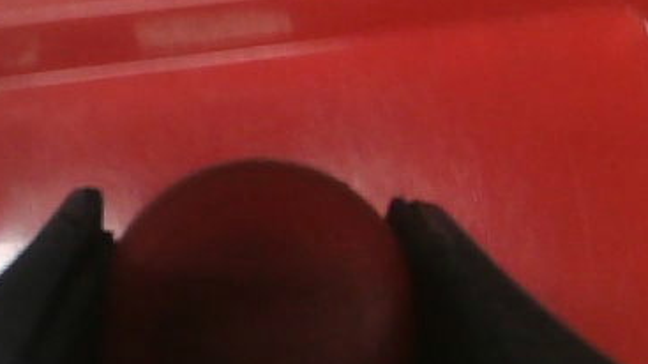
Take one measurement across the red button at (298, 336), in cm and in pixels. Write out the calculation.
True size ~ 3.6 cm
Opposite edges: (101, 336), (410, 336)
Apparent size = 410 - 101 = 309 px
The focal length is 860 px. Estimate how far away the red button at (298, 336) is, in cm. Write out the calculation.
Distance = focal length * true size / apparent size = 860 * 3.6 / 309 = 10.0 cm
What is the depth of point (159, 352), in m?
0.097
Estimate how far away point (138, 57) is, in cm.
26.0
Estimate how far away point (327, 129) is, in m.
0.265
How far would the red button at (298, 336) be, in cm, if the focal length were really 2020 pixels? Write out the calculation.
Distance = focal length * true size / apparent size = 2020 * 3.6 / 309 = 23.5 cm
